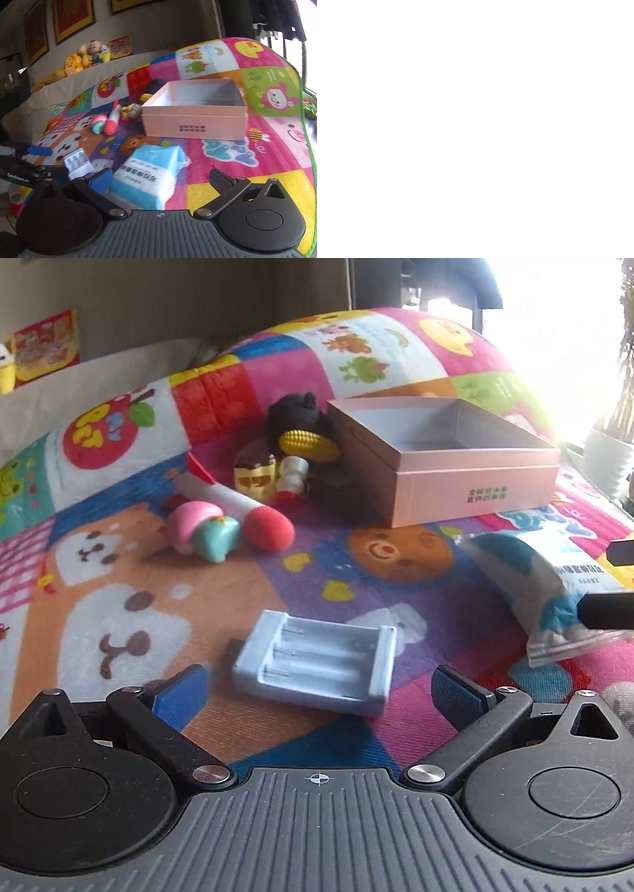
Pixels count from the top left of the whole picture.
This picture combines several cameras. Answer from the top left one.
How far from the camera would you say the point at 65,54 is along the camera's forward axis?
1367 millimetres

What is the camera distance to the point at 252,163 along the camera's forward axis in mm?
196

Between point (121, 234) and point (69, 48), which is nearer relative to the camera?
point (121, 234)

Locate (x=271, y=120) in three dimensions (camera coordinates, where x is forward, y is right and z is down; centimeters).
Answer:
(29.5, 27.9, -3.3)

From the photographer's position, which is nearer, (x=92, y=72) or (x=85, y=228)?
(x=85, y=228)

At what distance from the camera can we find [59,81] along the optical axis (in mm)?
1372

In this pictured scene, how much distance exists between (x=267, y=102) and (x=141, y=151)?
0.39 metres

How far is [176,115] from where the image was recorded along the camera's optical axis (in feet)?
0.87

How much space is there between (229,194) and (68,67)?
1.88 metres

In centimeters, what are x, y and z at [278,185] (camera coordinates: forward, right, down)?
(6.6, 7.3, 3.2)

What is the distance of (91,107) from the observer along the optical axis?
60.4 centimetres

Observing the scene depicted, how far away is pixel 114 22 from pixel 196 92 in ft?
4.39

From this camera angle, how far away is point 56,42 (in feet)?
4.33

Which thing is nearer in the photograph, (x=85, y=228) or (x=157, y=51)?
(x=85, y=228)

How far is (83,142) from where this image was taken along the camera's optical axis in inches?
13.63

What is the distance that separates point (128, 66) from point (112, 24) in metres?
0.59

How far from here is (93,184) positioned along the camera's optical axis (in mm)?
94

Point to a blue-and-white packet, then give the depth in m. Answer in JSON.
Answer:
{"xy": [151, 173], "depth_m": 0.162}
